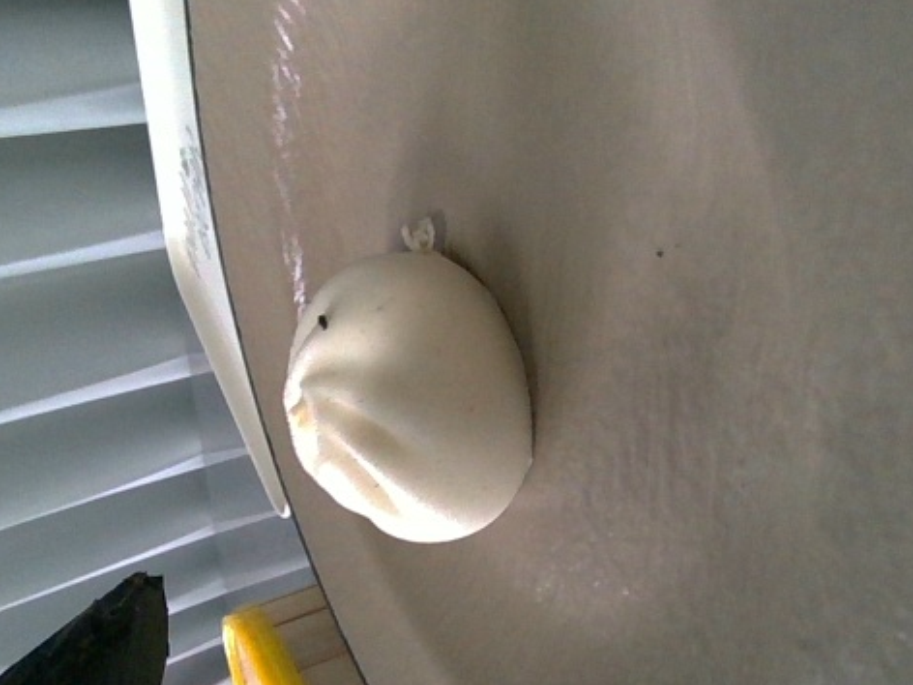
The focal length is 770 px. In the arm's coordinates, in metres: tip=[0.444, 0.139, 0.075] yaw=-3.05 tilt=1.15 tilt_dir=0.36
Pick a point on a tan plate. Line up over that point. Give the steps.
Tan plate: pixel (720, 173)
Where the gripper would land: (666, 514)
Gap right in the image ~ -0.010 m (measured parallel to the ground, though from here the point appears right of the landing spot)
Gap up in the image ~ 0.049 m
Image right, in the arm's axes = (cos(yaw), sin(yaw)) = (cos(-3.05), sin(-3.05)) = (-0.996, -0.091)
Image up, in the arm's axes = (-sin(yaw), cos(yaw)) = (0.091, -0.996)
Move = gap right * image right + gap up * image up = -0.010 * (-0.996, -0.091) + 0.049 * (0.091, -0.996) = (0.014, -0.048) m
New position = tip + move = (0.444, 0.139) + (0.014, -0.048) = (0.458, 0.091) m
Distance to move = sqrt(0.014**2 + (-0.048)**2) = 0.050 m
Lined up to begin with (within 0.02 m)? 0.050 >= 0.02, so no
